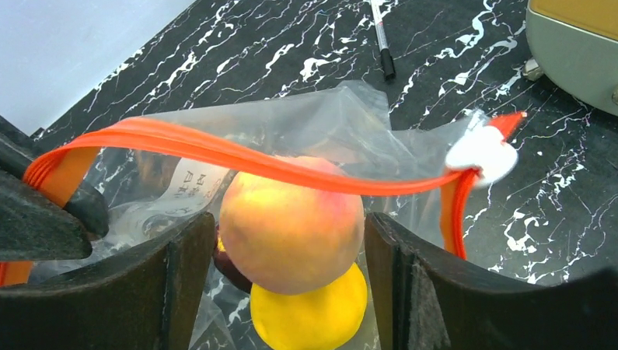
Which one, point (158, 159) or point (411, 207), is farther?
point (158, 159)

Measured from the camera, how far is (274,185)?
0.423 feet

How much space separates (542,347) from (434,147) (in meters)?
0.34

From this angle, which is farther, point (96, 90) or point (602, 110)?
point (96, 90)

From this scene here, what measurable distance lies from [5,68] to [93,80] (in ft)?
0.34

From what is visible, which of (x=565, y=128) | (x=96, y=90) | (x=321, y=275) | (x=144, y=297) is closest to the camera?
(x=144, y=297)

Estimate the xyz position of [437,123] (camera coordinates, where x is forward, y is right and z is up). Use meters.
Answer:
(0.382, 0.145, 0.058)

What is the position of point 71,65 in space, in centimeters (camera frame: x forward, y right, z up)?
(51.4, -36.6, 16.8)

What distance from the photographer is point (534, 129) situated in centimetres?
35.8

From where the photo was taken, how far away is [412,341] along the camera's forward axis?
8.6 cm

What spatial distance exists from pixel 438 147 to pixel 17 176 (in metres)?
0.36

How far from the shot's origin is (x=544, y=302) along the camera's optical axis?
0.04 meters

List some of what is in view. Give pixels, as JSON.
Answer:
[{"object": "yellow lemon", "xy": [307, 320]}, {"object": "white slider", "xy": [483, 152]}]

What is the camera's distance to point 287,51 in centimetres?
46.8

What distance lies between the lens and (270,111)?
1.367 ft

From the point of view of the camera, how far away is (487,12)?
0.43 meters

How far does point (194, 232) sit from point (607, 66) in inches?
14.61

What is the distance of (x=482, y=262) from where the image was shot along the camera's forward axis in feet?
1.04
